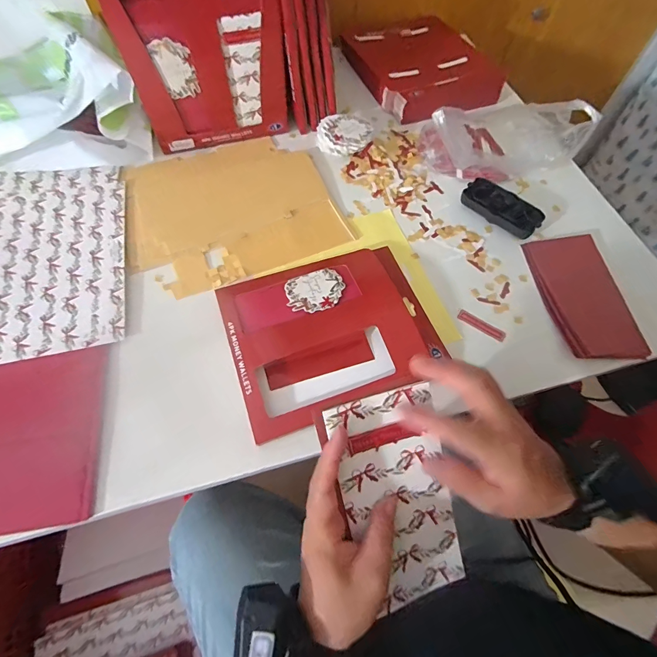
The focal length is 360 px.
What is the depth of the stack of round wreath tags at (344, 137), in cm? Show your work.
Edges: (315, 134), (373, 134)
Real size ≈ 9.0 cm
Size in pixels = 373 - 315 = 58 px
Depth = focal length * real size / size in pixels = 360 * 9.0 / 58 = 55.9 cm
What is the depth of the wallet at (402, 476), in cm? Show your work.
Edges: (371, 395), (426, 593)
Real size ≈ 16.4 cm
Size in pixels = sqrt((426 - 371)^2 + (593 - 395)^2) = 205 px
Depth = focal length * real size / size in pixels = 360 * 16.4 / 205 = 28.8 cm
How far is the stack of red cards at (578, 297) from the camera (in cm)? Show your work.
Edges: (554, 238), (618, 359)
Real size ≈ 17.5 cm
Size in pixels = sqrt((618 - 554)^2 + (359 - 238)^2) = 137 px
Depth = focal length * real size / size in pixels = 360 * 17.5 / 137 = 46.0 cm
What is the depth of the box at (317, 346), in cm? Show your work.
Edges: (235, 370), (428, 317)
Real size ≈ 23.6 cm
Size in pixels = sqrt((428 - 235)^2 + (370 - 317)^2) = 200 px
Depth = focal length * real size / size in pixels = 360 * 23.6 / 200 = 42.5 cm
